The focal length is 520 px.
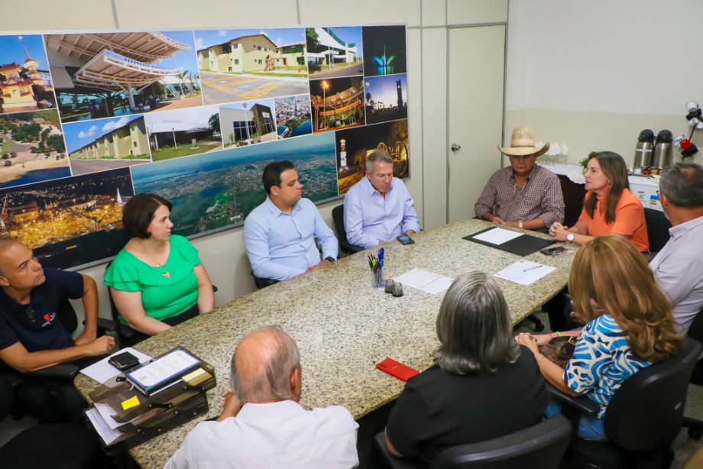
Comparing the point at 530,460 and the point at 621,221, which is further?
the point at 621,221

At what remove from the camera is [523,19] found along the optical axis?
5164 millimetres

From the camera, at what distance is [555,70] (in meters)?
5.11

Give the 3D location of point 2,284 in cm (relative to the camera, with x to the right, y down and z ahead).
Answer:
(-157, 23, 236)

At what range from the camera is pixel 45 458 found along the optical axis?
2.00 m

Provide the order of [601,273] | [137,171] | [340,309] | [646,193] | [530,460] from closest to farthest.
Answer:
[530,460] → [601,273] → [340,309] → [137,171] → [646,193]

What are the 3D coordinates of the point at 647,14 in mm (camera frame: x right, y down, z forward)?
(2486, -1844, 4398)

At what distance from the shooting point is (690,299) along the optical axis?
234 cm

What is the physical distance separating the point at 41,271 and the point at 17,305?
0.61 feet

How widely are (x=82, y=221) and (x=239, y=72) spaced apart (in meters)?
1.34

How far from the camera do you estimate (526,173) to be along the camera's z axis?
3980mm

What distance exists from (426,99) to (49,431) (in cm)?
374

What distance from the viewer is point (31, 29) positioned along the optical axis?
103 inches

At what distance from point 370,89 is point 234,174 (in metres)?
1.39

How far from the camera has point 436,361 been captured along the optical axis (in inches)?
63.1

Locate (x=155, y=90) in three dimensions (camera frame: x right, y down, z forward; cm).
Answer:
(-115, -85, 308)

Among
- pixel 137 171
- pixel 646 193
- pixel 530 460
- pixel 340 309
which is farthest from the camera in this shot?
pixel 646 193

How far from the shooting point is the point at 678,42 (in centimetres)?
428

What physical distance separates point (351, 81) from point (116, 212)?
2017 mm

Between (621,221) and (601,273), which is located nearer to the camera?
(601,273)

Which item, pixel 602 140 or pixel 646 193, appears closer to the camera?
pixel 646 193

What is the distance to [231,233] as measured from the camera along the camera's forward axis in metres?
3.66

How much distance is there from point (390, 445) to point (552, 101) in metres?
4.45
